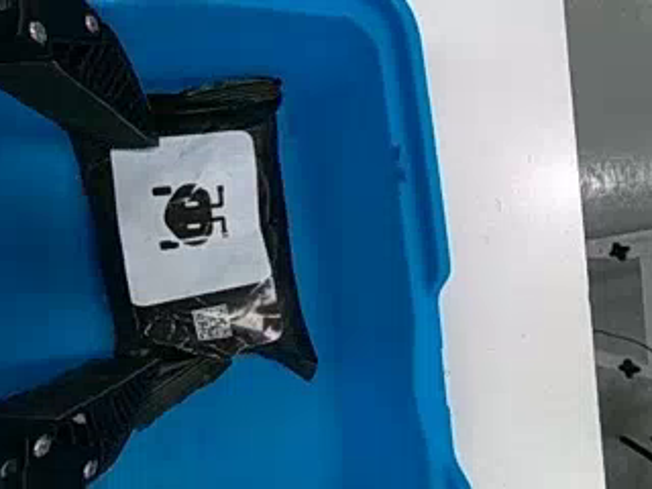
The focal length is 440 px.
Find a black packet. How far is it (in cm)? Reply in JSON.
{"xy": [227, 320], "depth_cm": 18.6}
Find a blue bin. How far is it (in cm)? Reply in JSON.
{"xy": [349, 430], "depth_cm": 22.3}
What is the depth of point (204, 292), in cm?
18.3
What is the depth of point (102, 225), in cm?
17.7
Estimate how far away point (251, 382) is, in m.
0.22
